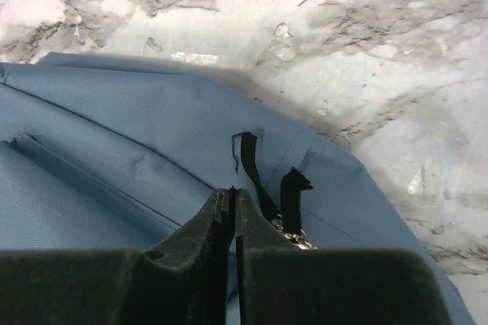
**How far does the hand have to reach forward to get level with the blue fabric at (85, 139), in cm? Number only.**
5.7

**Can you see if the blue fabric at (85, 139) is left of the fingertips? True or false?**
True

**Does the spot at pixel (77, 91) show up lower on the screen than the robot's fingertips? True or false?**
False

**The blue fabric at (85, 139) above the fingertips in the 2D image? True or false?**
True

